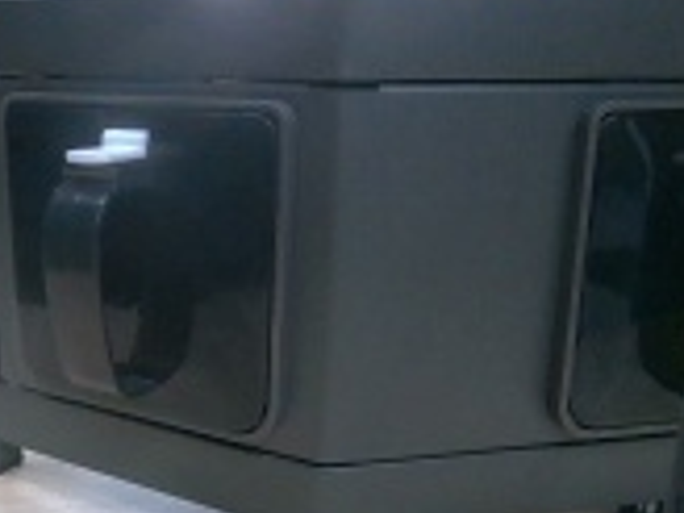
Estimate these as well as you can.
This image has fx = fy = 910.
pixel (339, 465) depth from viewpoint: 20.9 centimeters
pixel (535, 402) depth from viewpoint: 23.2 centimeters
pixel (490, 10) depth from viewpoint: 20.2 centimeters
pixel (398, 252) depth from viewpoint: 20.4 centimeters
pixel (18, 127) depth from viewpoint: 21.9 centimeters
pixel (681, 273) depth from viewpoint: 23.0 centimeters
